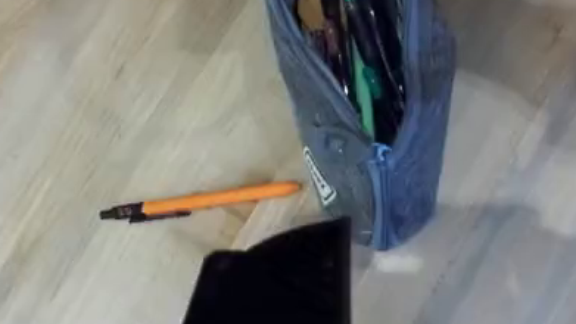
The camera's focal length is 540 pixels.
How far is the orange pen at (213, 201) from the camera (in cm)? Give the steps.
True size ≈ 14.5 cm
Edge pixels: (100, 218), (299, 189)
Apparent size = sqrt((299 - 100)^2 + (218 - 189)^2) = 201 px
Depth = focal length * true size / apparent size = 540 * 14.5 / 201 = 39.0 cm
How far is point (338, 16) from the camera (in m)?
0.361
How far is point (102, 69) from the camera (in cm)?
40.9
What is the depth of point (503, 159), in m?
0.379
